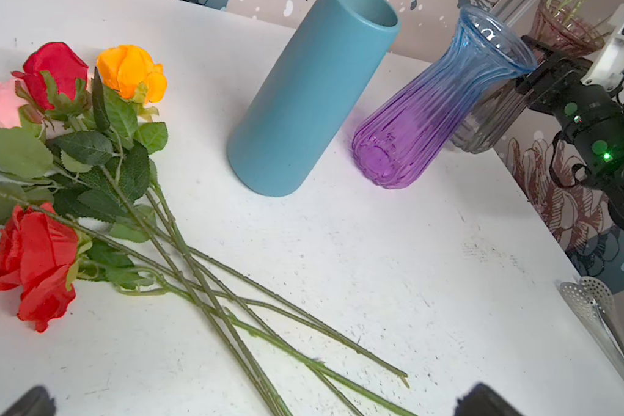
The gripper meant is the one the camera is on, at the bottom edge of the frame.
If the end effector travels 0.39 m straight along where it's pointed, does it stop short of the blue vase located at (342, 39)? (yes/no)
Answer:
no
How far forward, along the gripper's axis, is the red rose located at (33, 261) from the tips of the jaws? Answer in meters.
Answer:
0.161 m.
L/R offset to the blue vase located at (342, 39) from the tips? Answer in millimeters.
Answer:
Roughly 75 mm right.
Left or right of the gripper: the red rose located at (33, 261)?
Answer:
Looks like left.
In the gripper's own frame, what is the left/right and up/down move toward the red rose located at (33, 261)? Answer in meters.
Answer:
Shift 0.146 m left and 0.087 m down.
